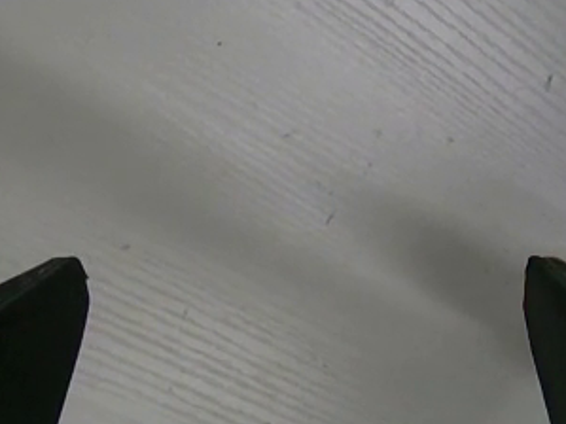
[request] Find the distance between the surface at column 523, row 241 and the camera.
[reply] About 26.2cm
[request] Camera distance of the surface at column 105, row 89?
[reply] About 20.5cm
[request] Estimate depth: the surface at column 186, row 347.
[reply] About 23.7cm
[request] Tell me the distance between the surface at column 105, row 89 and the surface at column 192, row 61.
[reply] About 2.5cm
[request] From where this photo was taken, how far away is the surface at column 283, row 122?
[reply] About 22.2cm
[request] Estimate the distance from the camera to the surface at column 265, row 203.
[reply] About 22.9cm
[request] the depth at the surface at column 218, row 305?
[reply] About 23.6cm
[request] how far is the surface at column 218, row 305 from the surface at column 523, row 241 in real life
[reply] About 11.1cm
